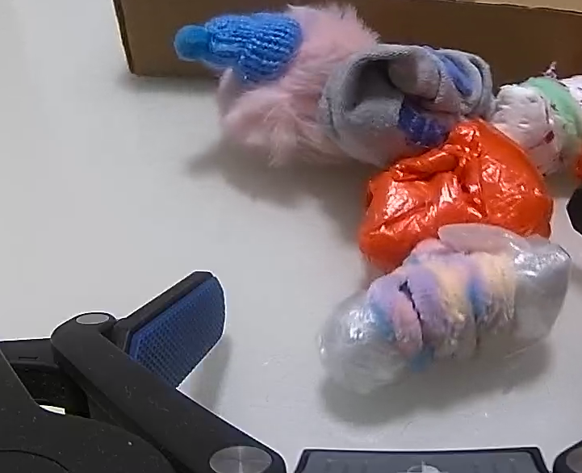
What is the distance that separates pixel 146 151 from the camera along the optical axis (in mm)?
237

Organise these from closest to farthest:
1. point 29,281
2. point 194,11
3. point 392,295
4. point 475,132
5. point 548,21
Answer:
point 392,295
point 475,132
point 29,281
point 548,21
point 194,11

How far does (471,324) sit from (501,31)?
0.453 feet

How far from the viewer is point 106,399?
0.083 m

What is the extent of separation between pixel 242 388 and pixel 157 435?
3.39 inches

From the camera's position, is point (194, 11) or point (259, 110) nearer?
point (259, 110)

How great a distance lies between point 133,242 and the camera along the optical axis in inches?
7.93

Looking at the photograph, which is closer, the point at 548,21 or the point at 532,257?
the point at 532,257

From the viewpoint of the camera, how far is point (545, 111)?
18.3 cm

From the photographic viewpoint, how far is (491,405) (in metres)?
0.149

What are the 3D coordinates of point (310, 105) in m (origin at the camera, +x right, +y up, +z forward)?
(0.006, 0.041, 0.187)

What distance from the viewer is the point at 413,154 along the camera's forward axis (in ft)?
0.570

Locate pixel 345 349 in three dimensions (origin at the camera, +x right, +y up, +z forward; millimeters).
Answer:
(12, -27, 142)

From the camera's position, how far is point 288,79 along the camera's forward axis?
0.192 metres

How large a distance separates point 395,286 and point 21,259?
132 mm

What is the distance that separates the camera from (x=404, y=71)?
166mm

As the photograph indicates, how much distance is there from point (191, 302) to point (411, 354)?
5.3 cm

